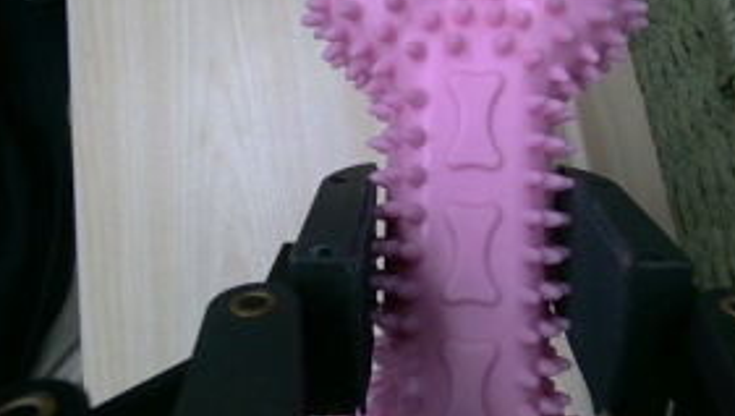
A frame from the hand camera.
farther of the surface at (45, 163) and the pink spiky bone-shaped toy at (472, 134): the surface at (45, 163)
3D dist the pink spiky bone-shaped toy at (472, 134) to the surface at (9, 221): 32.7 cm
distance from camera to the surface at (9, 221): 32.4 cm
farther item, the surface at (362, 145) vs the surface at (634, 276): the surface at (362, 145)
the surface at (733, 100) range from camera: 14.9 cm
